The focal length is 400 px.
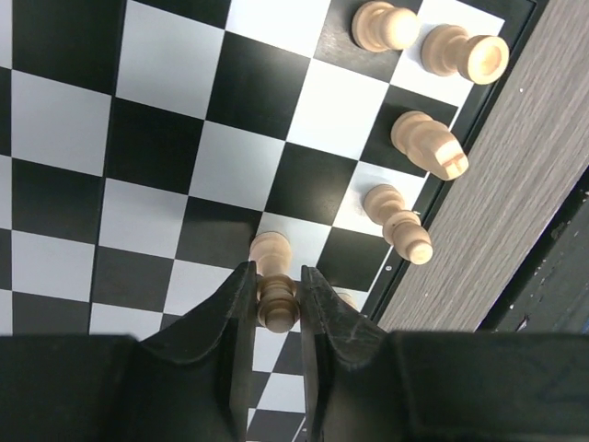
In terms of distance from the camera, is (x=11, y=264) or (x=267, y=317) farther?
(x=11, y=264)

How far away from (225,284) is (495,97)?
12.9 cm

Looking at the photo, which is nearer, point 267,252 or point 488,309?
point 267,252

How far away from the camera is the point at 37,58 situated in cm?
12.8

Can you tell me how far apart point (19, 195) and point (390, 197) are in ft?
0.479

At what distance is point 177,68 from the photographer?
5.36 inches

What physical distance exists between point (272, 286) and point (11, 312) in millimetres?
127

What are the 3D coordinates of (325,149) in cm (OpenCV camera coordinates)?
(1.2, -2.8, 15.9)

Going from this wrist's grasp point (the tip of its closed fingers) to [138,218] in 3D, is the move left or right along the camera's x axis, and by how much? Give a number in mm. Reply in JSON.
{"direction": "left", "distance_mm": 57}

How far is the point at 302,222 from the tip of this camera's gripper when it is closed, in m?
0.033

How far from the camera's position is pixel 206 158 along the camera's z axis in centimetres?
15.3

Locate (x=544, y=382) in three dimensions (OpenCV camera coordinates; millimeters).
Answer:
(20, 13, 32)

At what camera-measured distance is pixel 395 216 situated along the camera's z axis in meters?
0.150

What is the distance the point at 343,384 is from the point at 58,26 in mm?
139

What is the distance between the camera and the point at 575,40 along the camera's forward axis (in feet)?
0.560

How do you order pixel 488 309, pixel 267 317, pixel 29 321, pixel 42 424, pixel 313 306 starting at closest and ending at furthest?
1. pixel 42 424
2. pixel 313 306
3. pixel 267 317
4. pixel 29 321
5. pixel 488 309

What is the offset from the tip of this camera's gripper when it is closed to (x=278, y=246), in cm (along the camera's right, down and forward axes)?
(0.1, -0.8, 1.7)

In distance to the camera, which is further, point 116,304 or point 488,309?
point 488,309

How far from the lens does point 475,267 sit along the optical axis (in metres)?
0.225

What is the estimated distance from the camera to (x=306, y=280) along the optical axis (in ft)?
0.403

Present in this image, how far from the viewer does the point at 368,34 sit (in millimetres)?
132

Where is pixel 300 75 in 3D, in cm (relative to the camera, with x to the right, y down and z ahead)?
(0.2, -5.3, 14.4)

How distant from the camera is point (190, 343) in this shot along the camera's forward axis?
7.5 cm

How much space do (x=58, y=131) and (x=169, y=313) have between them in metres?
0.094

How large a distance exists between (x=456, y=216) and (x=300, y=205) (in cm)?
8.8

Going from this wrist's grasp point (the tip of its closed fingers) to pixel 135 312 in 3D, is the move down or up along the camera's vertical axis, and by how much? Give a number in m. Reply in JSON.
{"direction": "down", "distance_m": 0.024}

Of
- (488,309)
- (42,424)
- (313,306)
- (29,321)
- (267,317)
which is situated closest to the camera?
(42,424)
